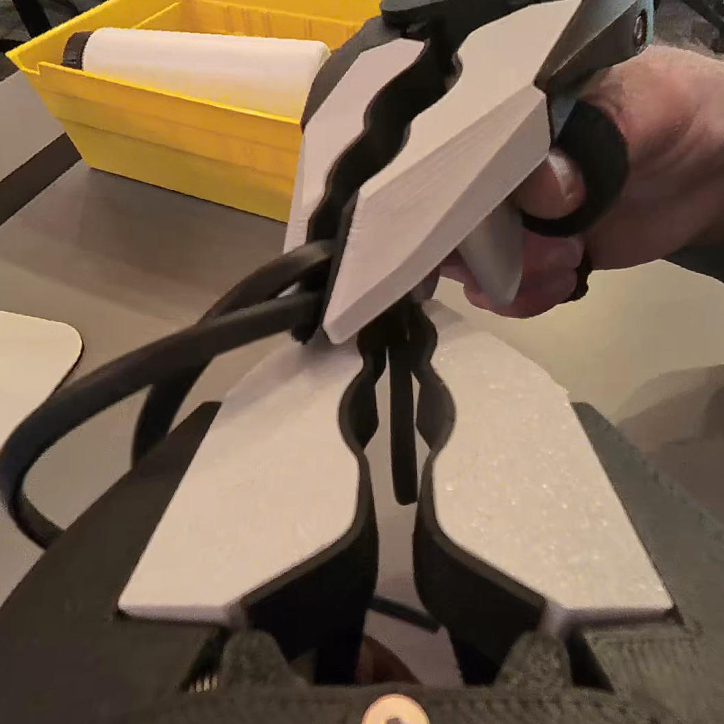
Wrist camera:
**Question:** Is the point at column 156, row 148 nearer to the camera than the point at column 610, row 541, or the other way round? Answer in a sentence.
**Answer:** That's the point at column 610, row 541.

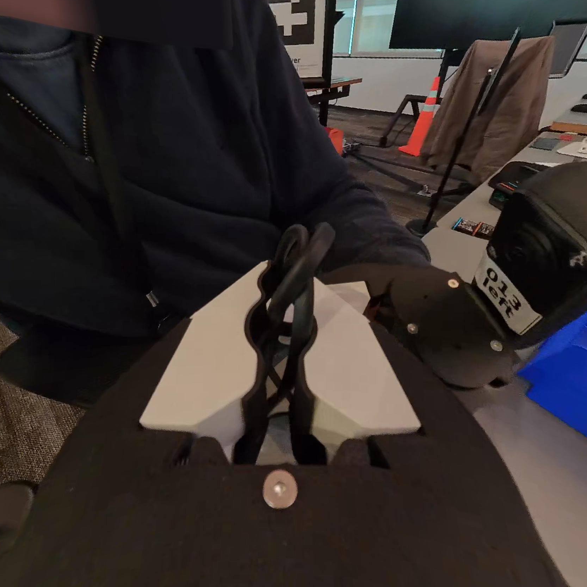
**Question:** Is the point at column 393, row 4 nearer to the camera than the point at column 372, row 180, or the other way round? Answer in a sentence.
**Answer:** That's the point at column 372, row 180.

